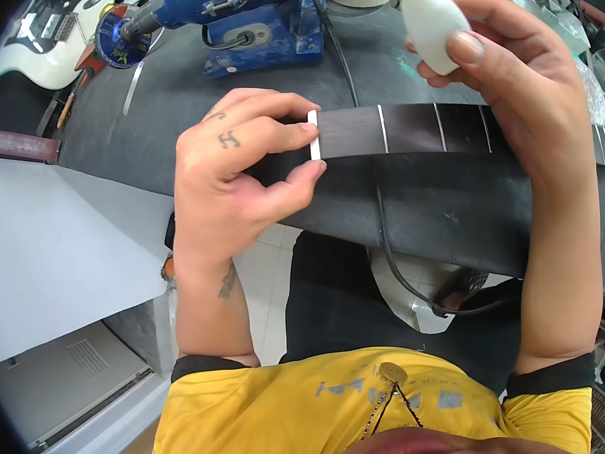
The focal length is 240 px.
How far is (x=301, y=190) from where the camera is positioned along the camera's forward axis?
0.526ft

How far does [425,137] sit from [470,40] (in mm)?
111

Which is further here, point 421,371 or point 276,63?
point 421,371

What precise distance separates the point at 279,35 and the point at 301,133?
0.412ft

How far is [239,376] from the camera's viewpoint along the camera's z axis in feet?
0.802

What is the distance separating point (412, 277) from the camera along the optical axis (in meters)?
0.935

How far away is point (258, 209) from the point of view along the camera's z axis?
15.9cm

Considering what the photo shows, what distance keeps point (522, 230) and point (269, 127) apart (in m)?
0.256

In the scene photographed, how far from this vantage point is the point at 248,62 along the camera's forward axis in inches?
8.41

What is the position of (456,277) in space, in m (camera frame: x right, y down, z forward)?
(0.608, 0.204, 0.815)

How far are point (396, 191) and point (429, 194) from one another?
0.032 meters

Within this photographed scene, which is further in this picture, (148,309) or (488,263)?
(148,309)

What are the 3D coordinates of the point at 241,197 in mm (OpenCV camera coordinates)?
(-39, -18, 152)

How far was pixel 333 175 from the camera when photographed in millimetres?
222

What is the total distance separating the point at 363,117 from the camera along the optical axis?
0.162 meters

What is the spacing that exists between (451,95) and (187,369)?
1.438 ft

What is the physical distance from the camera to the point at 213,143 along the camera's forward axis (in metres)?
0.125

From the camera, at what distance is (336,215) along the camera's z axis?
0.731 feet

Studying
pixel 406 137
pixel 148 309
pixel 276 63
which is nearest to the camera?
pixel 406 137

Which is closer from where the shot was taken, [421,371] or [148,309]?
[421,371]

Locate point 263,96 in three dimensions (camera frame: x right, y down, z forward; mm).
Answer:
(-28, -87, 147)

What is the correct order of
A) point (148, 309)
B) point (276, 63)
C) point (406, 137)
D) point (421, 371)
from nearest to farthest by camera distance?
point (406, 137)
point (276, 63)
point (421, 371)
point (148, 309)

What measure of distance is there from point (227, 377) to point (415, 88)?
1.227 ft
